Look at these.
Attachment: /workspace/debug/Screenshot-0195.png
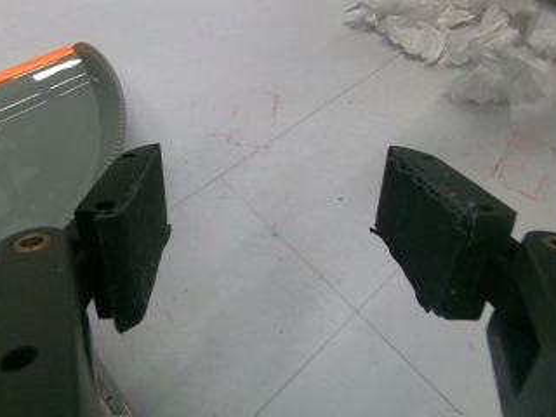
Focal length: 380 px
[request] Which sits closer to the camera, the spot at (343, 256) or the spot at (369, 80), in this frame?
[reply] Looks like the spot at (343, 256).
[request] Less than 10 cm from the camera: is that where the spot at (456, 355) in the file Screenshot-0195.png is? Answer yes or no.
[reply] No.
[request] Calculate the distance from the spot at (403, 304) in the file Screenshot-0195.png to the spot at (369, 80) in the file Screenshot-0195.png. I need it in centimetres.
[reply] I'd say 14.2 cm.
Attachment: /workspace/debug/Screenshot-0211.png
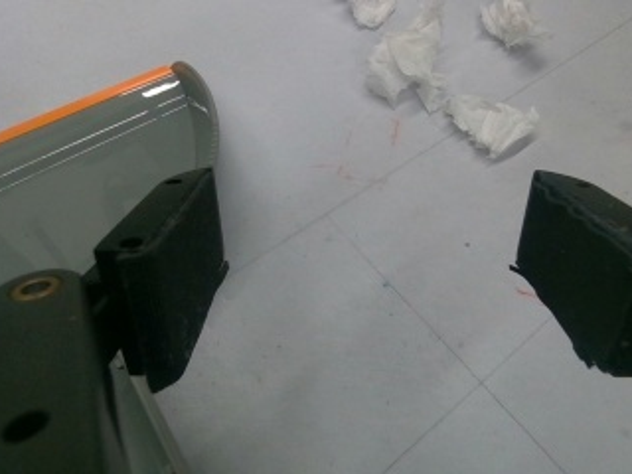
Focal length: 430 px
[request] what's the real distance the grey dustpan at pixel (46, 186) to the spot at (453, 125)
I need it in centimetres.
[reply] Somewhere around 20.0 cm.
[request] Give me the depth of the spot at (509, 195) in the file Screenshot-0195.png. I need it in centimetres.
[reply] That's 20.4 cm.
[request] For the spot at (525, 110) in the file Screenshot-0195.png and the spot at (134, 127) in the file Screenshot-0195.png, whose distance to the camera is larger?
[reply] The spot at (525, 110) in the file Screenshot-0195.png.
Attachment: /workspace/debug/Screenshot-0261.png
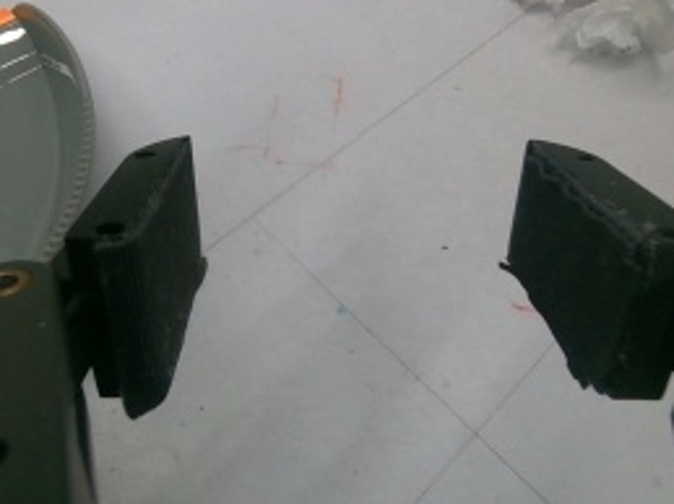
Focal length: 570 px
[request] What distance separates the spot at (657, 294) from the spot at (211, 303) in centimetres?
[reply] I get 12.1 cm.
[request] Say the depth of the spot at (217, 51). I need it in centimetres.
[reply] It's roughly 21.6 cm from the lens.
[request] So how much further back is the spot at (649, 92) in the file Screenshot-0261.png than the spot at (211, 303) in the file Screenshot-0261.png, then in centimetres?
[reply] About 5.1 cm further away.
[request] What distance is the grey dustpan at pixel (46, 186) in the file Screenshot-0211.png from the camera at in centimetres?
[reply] Close to 21.1 cm.
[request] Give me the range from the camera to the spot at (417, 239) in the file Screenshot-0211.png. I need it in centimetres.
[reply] Looks like 18.1 cm.
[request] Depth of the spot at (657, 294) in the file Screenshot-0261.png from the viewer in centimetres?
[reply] Close to 7.8 cm.
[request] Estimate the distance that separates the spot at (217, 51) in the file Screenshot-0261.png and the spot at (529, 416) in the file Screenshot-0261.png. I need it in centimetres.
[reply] It's about 16.9 cm.
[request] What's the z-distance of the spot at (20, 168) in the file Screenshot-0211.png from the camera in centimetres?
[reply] It's 21.6 cm away.
